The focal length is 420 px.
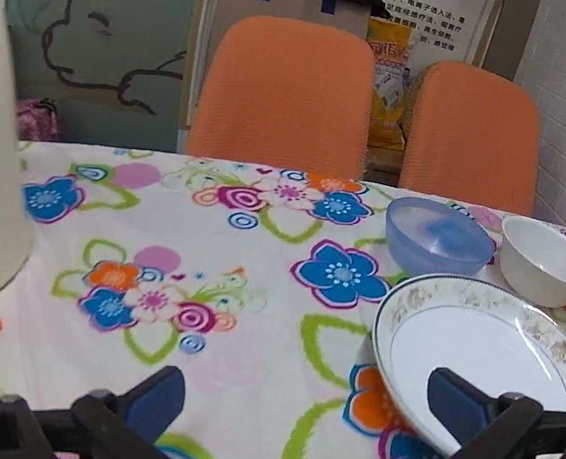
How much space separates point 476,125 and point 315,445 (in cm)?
90.0

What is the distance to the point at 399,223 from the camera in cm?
36.1

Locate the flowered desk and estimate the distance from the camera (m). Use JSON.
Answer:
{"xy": [245, 291], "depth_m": 0.294}

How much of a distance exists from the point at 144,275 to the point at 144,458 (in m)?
0.236

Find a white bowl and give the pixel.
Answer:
(548, 269)

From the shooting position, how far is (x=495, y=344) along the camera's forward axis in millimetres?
285

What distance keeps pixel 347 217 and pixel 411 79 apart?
1.078m

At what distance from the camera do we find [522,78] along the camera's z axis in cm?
121.1

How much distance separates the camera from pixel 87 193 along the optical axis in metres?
0.368

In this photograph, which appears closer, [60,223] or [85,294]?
[85,294]

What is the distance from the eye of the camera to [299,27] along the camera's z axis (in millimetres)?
815

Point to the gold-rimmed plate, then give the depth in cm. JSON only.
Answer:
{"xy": [479, 364], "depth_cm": 26.5}

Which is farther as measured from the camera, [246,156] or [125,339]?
[246,156]

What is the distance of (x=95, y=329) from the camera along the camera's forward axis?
0.238 metres

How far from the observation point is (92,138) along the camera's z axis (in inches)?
56.11

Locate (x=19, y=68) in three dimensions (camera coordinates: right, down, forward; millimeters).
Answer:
(-997, -628, 1254)

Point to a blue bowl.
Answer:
[437, 244]

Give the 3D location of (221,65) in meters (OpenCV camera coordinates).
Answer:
(-0.134, -0.349, 0.827)

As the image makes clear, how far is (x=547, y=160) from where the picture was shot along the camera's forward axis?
1055 mm

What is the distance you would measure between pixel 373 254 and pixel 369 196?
11.4 cm

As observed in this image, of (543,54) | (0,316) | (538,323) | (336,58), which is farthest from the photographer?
(543,54)
